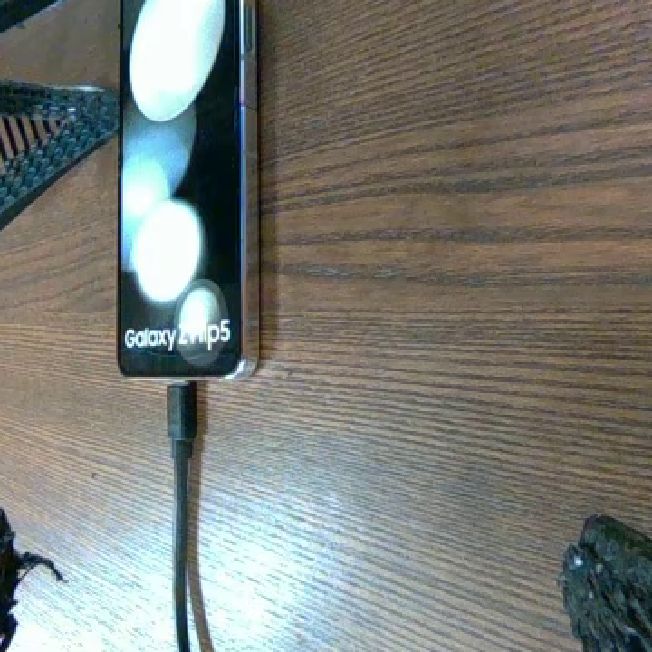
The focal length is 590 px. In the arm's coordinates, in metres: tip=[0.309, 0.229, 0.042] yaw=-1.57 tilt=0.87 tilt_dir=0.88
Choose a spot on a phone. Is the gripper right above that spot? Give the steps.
Phone: at (189, 153)
Going straight down, the gripper lands at: (455, 491)
Offset right in the image ~ -0.089 m
Offset up in the image ~ 0.099 m
Image right, in the arm's axes = (cos(yaw), sin(yaw)) = (cos(-1.57), sin(-1.57)) = (0.001, -1.000)
Image up, in the arm's axes = (-sin(yaw), cos(yaw)) = (1.000, 0.001)
Move = offset right * image right + offset up * image up = -0.089 * (0.001, -1.000) + 0.099 * (1.000, 0.001) = (0.099, 0.089) m
Target = tip + move = (0.309, 0.229) + (0.099, 0.089) = (0.408, 0.318) m
Distance to move = sqrt(0.099**2 + 0.089**2) = 0.133 m
Lined up (within 0.02 m)? 0.133 >= 0.02, so no
